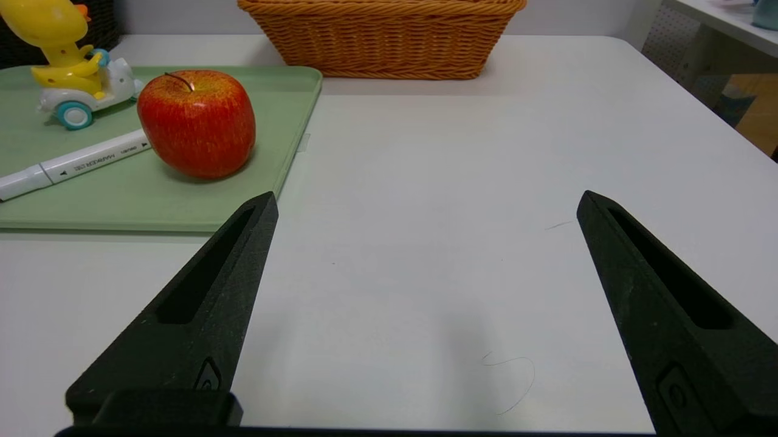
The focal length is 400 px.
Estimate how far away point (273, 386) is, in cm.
18.9
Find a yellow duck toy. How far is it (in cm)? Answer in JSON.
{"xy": [47, 22], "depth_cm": 32.2}
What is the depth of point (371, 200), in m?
0.292
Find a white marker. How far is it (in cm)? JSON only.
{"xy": [55, 170], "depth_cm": 30.0}
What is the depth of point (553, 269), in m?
0.241
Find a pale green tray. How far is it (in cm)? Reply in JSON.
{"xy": [130, 196], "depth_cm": 29.4}
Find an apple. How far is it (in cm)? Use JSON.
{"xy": [196, 113], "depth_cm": 26.2}
